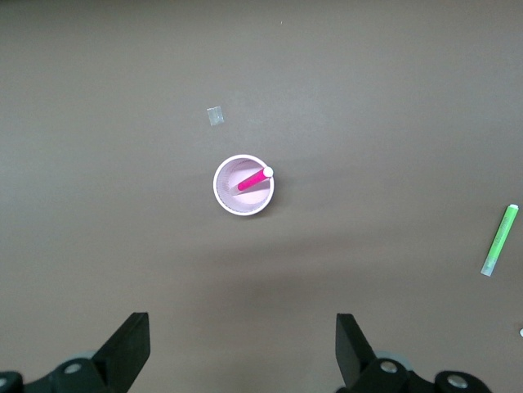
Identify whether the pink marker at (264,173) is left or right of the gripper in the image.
right
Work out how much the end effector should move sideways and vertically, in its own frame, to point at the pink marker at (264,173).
0.010 meters to the right / 0.074 meters up
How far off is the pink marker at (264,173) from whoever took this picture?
~0.454 meters
